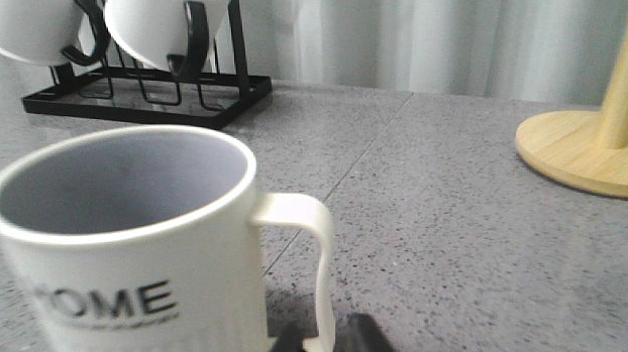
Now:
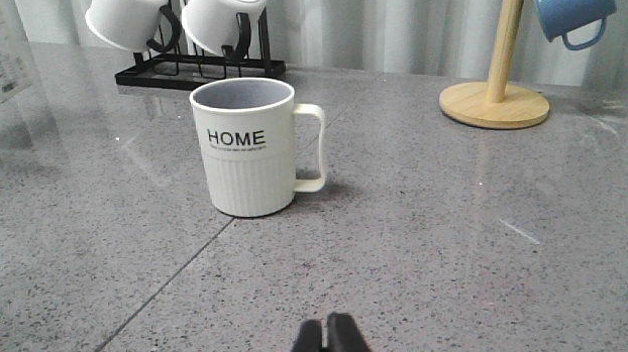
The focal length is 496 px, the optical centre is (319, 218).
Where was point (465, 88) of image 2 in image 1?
[552, 122]
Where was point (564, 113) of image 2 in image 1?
out of view
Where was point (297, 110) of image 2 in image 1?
[263, 214]
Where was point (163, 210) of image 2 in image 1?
out of view
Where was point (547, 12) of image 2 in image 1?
out of view
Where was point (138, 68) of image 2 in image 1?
[60, 88]
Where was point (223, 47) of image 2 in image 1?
[169, 58]
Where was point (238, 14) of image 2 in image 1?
[187, 4]
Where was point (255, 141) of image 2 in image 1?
[149, 307]
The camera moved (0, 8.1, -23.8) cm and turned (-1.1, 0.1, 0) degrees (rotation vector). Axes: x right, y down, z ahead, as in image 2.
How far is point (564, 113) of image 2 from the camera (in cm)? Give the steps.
Same point in image 1: out of view, so can't triangulate
Depth by eye: about 60.8 cm
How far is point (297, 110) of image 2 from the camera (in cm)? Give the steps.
Same point in image 1: (263, 214)
Lens distortion: small
Corrected for the turn = (263, 214) rotated by (1.1, -0.1, 0) degrees = (262, 204)
Parallax in y = 204 - 110 = 94 px
Pixels from centre = 204 - 218 = -14 px
Depth = (focal length * move down - pixels from centre * move ahead) / parallax = (496 * 8.1 - (-14) * (-23.8)) / 94 = (4017.6 - 333.2) / 94 = 3684.4 / 94 = 39.2 cm
